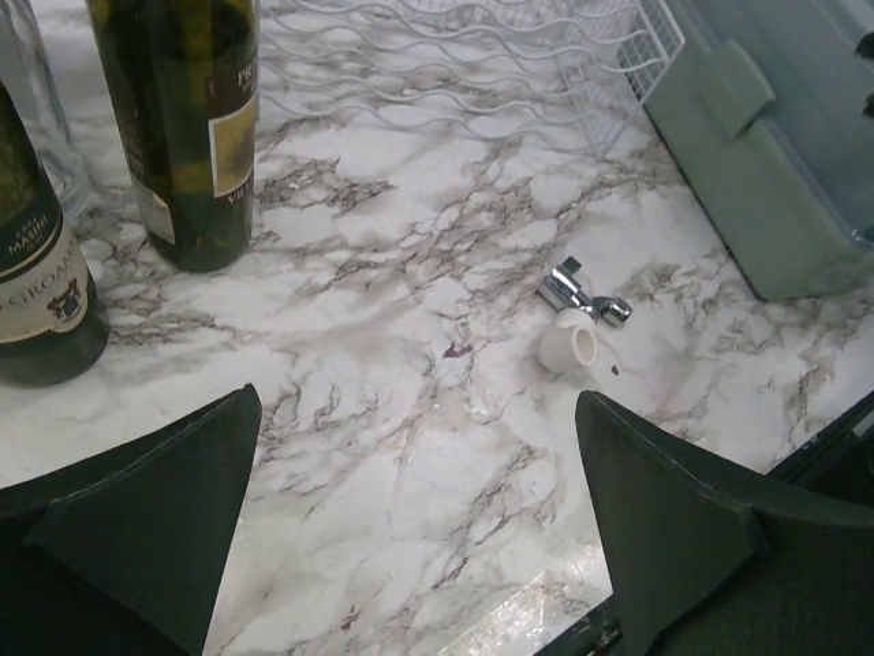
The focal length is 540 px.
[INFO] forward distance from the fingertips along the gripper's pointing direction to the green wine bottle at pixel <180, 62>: 178 millimeters
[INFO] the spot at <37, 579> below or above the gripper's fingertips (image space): below
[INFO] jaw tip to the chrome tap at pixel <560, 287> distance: 339 millimeters
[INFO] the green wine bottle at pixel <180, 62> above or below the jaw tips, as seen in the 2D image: above
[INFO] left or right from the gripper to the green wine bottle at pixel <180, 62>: left
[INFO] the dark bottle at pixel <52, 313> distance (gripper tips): 233 millimeters
